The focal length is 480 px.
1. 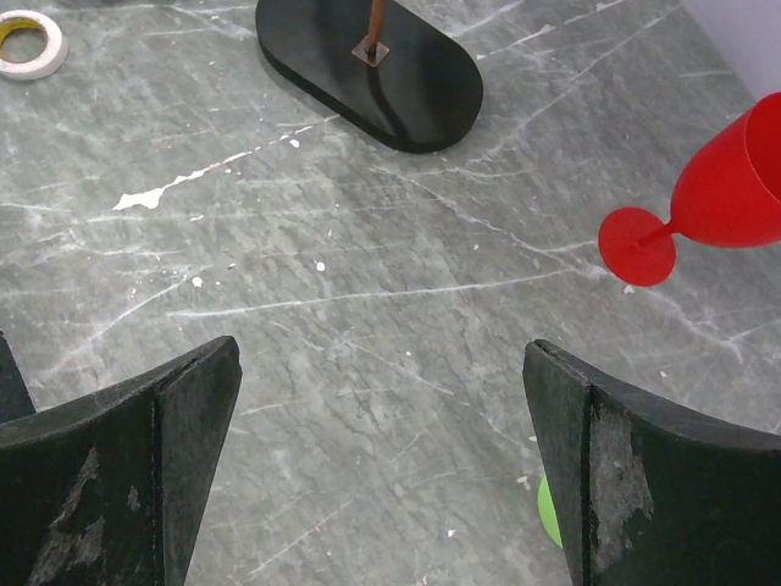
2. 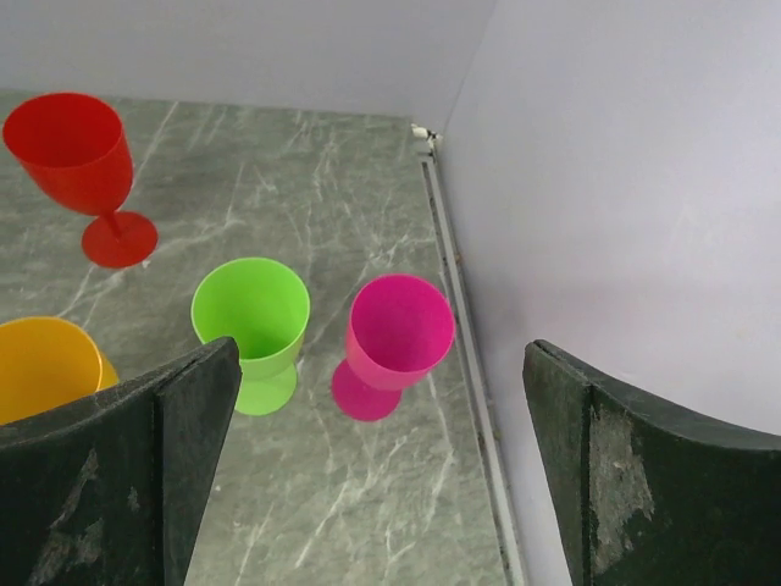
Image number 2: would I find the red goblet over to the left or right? left
